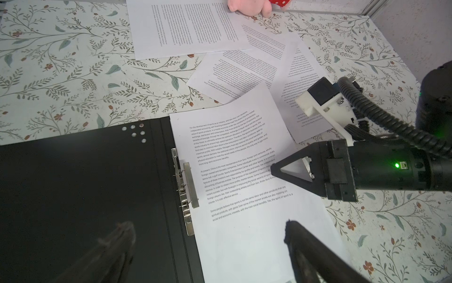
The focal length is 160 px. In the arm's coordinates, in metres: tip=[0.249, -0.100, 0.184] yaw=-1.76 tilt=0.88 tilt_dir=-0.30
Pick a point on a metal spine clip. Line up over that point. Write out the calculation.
Metal spine clip: at (184, 188)
Spot straight below the gripper: (195, 219)
Offset right in the image ≈ -0.021 m
Offset up in the image ≈ 0.047 m
Image right, in the arm's axes = (cos(yaw), sin(yaw)) = (cos(-1.76), sin(-1.76)) = (-0.188, -0.982)
Image up, in the arm's axes = (-sin(yaw), cos(yaw)) = (0.982, -0.188)
Move = offset right × image right + offset up × image up = -0.021 × (-0.188, -0.982) + 0.047 × (0.982, -0.188) = (0.050, 0.012) m
New position = tip + move = (0.249, -0.100) + (0.050, 0.012) = (0.299, -0.088) m
Length of the move = √(0.050² + 0.012²) = 0.051 m
Already lined up (within 0.02 m)? 0.051 ≥ 0.02, so no
